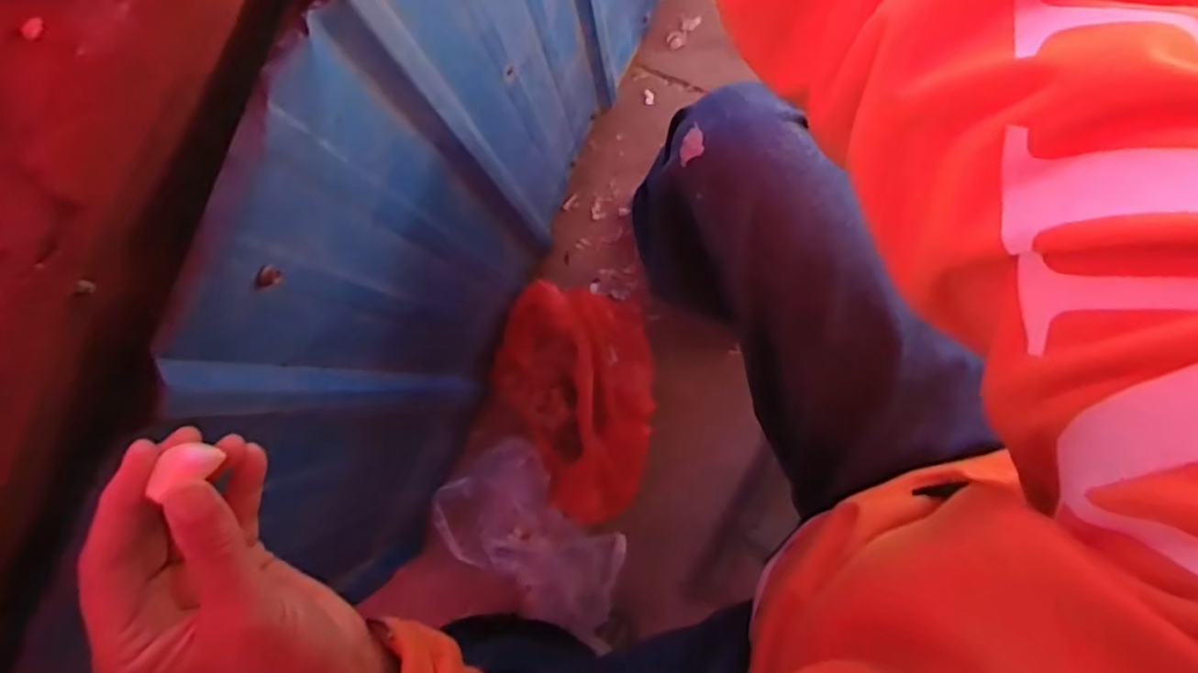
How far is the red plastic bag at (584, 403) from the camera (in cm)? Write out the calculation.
Opposite edges: (578, 287), (578, 523)
Physical span ≈ 31.2 cm
Apparent span = 523 − 287 = 236 px
Focal length ≈ 700 px
Depth = focal length × physical span ÷ apparent span = 700 × 31.2 ÷ 236 = 92.5 cm
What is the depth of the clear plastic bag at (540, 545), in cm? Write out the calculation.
Opposite edges: (444, 485), (610, 648)
Physical span ≈ 29.3 cm
Apparent span = √((610 − 444)² + (648 − 485)²) = 233 px
Depth = focal length × physical span ÷ apparent span = 700 × 29.3 ÷ 233 = 88.0 cm
